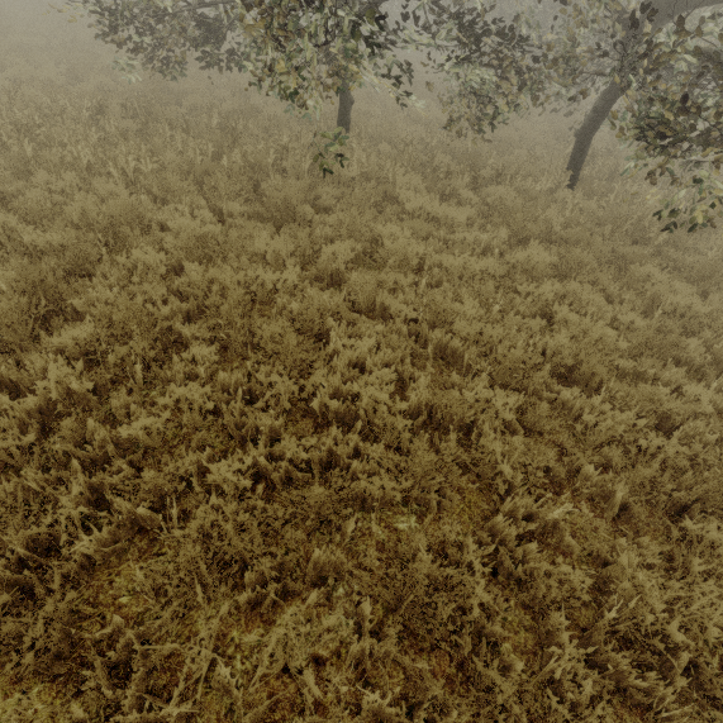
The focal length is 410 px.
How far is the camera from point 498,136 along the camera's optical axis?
13415mm

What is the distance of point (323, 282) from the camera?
19.4ft

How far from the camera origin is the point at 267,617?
3.00 m

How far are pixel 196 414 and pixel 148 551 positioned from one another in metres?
1.24

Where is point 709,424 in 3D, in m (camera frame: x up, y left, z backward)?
(-0.71, -3.92, -4.44)

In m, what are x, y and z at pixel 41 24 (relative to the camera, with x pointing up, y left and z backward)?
(14.46, 13.70, -17.69)

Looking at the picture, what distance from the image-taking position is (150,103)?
33.8 feet

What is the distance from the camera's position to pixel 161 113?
9642mm

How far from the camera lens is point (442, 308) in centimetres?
536

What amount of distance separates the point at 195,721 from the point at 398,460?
2280 millimetres

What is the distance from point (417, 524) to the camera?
3.62 m

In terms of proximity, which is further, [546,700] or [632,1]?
[632,1]

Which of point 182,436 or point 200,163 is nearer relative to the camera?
point 182,436

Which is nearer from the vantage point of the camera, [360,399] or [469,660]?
[469,660]

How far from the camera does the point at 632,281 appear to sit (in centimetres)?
667

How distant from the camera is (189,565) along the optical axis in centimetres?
276

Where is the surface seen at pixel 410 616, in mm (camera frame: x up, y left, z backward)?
(-1861, -367, -2973)

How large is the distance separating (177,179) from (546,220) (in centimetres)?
695

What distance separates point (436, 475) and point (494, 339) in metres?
2.18

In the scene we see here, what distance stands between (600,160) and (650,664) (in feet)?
41.3

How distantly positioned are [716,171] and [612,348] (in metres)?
2.88

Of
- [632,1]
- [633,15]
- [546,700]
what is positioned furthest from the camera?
[632,1]

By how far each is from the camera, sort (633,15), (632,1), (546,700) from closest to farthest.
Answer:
(546,700), (633,15), (632,1)
